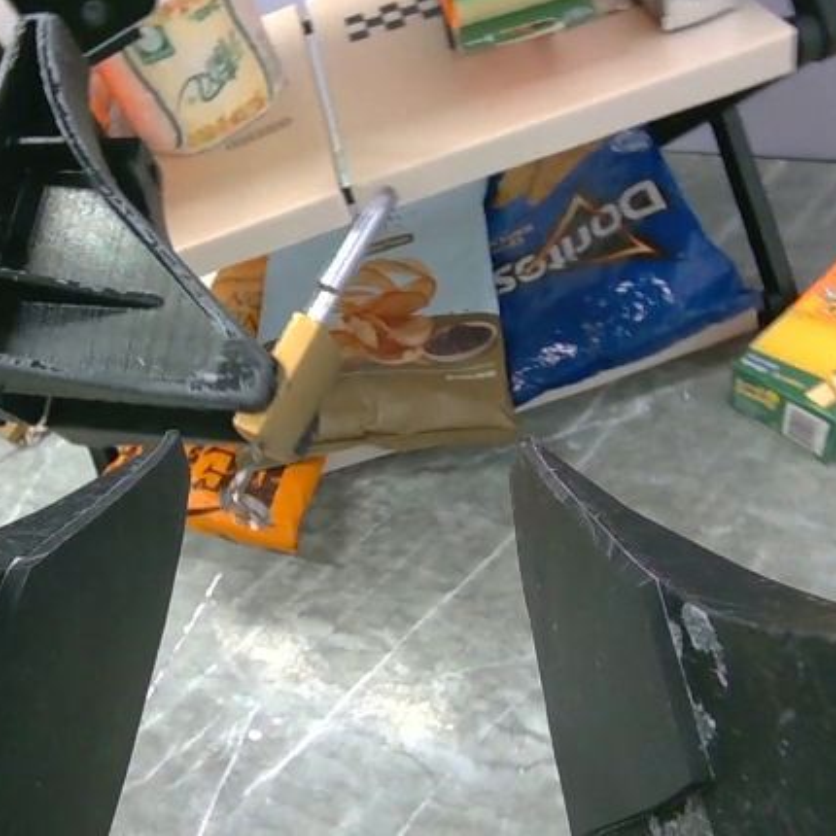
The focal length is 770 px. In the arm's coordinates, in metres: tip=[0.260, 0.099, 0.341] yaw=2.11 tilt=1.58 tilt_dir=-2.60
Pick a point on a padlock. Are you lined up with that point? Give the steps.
Padlock: pixel (306, 370)
Spot straight below the gripper: (568, 800)
Error right in the image ≈ -0.015 m
Error up in the image ≈ 0.037 m
Image right, in the arm's axes = (cos(yaw), sin(yaw)) = (cos(2.11), sin(2.11)) = (-0.513, 0.858)
Image up, in the arm's axes = (-sin(yaw), cos(yaw)) = (-0.858, -0.513)
Move = error right * image right + error up * image up = -0.015 * (-0.513, 0.858) + 0.037 * (-0.858, -0.513) = (-0.024, -0.032) m
Target = tip + move = (0.260, 0.099) + (-0.024, -0.032) = (0.236, 0.067) m
Distance to move = sqrt((-0.024)^2 + (-0.032)^2) = 0.040 m
Lined up (within 0.02 m)? 0.040 >= 0.02, so no
